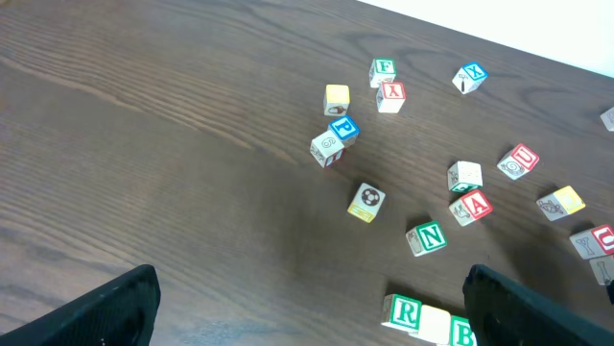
the point at (154, 107) or the point at (85, 280) farther away: point at (154, 107)
3D distance between the point at (23, 118) and the point at (114, 227) (millimetres): 202
the point at (372, 264) range from camera (millimetres): 354
the point at (477, 176) depth (from camera) (millimetres): 382
